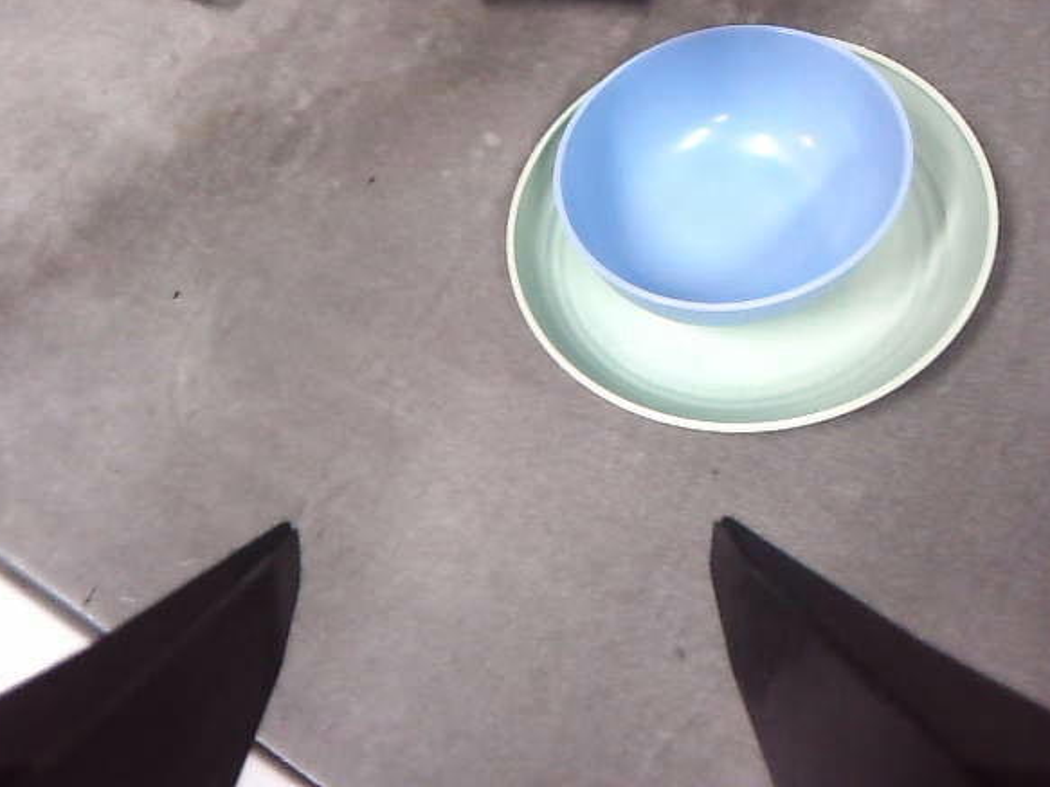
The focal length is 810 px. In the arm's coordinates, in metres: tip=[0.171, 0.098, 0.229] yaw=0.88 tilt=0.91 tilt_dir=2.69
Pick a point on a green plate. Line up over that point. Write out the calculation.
Green plate: pixel (811, 364)
Spot straight below the gripper: (668, 698)
Offset right in the picture ≈ 0.070 m
Offset up in the picture ≈ 0.124 m
Picture right, in the arm's axes = (cos(yaw), sin(yaw)) = (cos(0.88), sin(0.88)) = (0.637, 0.771)
Picture up, in the arm's axes = (-sin(yaw), cos(yaw)) = (-0.771, 0.637)
Move = offset right × picture right + offset up × picture up = 0.070 × (0.637, 0.771) + 0.124 × (-0.771, 0.637) = (-0.051, 0.133) m
Goal = tip + move = (0.171, 0.098) + (-0.051, 0.133) = (0.120, 0.231) m
Length of the move = √((-0.051)² + 0.133²) = 0.142 m
Lined up already (within 0.02 m)? 0.142 ≥ 0.02, so no
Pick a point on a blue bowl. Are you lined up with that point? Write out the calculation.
Blue bowl: pixel (732, 170)
Spot straight below the gripper: (668, 698)
Offset right in the picture ≈ 0.051 m
Offset up in the picture ≈ 0.227 m
Picture right, in the arm's axes = (cos(yaw), sin(yaw)) = (cos(0.88), sin(0.88)) = (0.637, 0.771)
Picture up, in the arm's axes = (-sin(yaw), cos(yaw)) = (-0.771, 0.637)
Move = offset right × picture right + offset up × picture up = 0.051 × (0.637, 0.771) + 0.227 × (-0.771, 0.637) = (-0.143, 0.184) m
Goal = tip + move = (0.171, 0.098) + (-0.143, 0.184) = (0.028, 0.282) m
Length of the move = √((-0.143)² + 0.184²) = 0.233 m
Lined up (within 0.02 m)? 0.233 ≥ 0.02, so no
